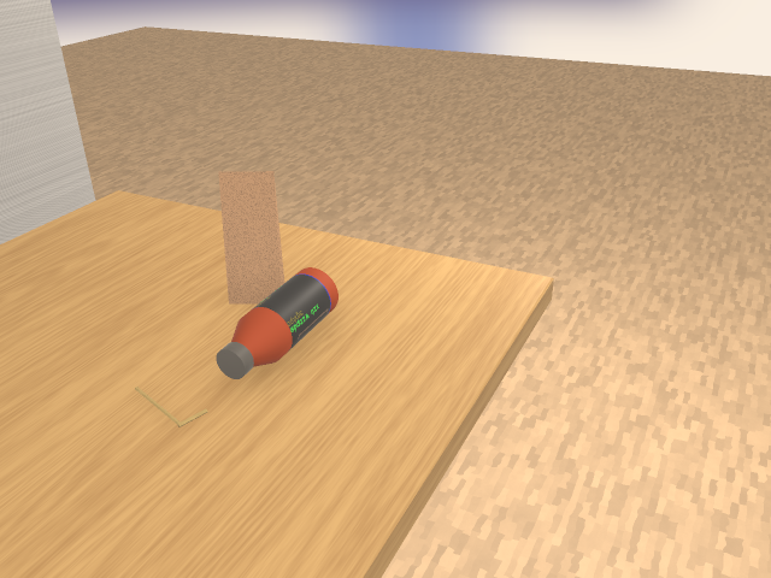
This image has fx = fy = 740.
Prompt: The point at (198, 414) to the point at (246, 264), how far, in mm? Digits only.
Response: 199

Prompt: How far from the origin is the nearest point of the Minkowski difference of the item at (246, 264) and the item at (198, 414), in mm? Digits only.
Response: 154

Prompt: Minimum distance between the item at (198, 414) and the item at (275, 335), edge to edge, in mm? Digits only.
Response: 36

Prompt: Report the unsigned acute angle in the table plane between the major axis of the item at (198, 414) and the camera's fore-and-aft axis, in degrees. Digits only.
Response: 45

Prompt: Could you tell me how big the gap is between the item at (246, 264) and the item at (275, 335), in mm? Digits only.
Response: 21

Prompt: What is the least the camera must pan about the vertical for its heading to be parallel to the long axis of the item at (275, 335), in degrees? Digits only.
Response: 27

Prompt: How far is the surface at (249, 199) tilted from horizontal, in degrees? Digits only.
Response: 77

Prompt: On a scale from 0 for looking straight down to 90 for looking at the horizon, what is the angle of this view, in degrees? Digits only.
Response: 61

